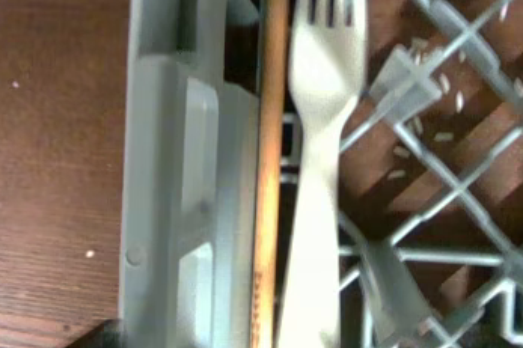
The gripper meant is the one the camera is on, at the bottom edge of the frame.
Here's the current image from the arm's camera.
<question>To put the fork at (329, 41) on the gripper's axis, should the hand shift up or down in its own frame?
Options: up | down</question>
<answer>up</answer>
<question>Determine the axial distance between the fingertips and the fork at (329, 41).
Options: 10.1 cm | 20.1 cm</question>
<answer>10.1 cm</answer>
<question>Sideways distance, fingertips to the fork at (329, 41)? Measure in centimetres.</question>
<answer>1.2 cm right</answer>
